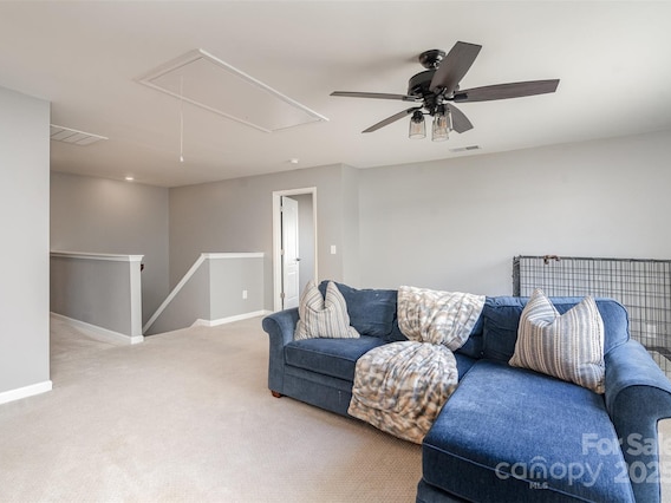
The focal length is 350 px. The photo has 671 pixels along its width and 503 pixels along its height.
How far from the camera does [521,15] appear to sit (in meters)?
1.89

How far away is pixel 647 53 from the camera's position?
2.27 meters

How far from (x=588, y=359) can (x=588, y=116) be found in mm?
2573

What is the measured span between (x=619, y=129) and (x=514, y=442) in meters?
3.86

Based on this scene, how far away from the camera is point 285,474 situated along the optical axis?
71.8 inches

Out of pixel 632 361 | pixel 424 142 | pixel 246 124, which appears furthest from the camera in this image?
pixel 424 142

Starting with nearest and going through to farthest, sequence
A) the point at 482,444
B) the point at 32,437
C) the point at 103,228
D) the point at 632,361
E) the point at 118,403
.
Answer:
1. the point at 482,444
2. the point at 632,361
3. the point at 32,437
4. the point at 118,403
5. the point at 103,228

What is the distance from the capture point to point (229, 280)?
5356 millimetres

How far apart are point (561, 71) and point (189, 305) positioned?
201 inches

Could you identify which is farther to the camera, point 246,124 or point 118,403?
point 246,124

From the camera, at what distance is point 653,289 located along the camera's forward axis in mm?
3890

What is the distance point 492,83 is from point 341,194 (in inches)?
113

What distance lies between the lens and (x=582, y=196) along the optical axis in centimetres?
419

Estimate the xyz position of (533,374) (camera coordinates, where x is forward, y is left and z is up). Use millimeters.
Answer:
(1993, -1095, -684)

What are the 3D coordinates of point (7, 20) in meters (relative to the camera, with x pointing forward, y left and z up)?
(1.85, 1.76, 1.24)

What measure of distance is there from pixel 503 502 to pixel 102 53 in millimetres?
3085

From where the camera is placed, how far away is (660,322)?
383 cm

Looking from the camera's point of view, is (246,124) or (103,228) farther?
(103,228)

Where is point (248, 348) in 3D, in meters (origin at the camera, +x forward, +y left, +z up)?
(3.92, 0.97, -1.09)

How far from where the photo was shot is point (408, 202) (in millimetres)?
5305

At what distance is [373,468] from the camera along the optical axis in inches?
74.3

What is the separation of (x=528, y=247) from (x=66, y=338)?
584 centimetres
